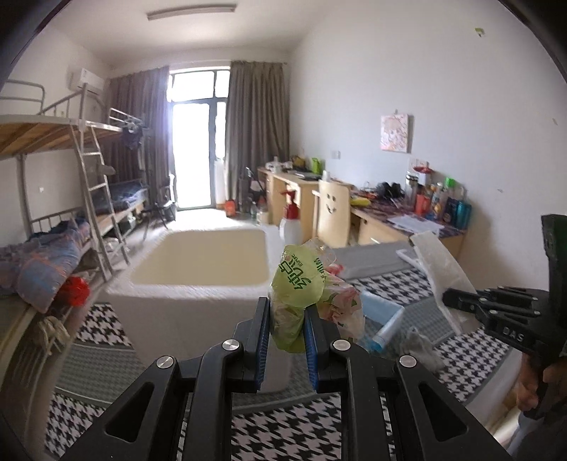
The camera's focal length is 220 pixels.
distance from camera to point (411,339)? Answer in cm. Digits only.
27

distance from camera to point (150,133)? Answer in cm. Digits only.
273

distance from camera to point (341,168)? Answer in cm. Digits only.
218

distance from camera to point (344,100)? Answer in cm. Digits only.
186

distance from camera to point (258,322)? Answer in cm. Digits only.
9

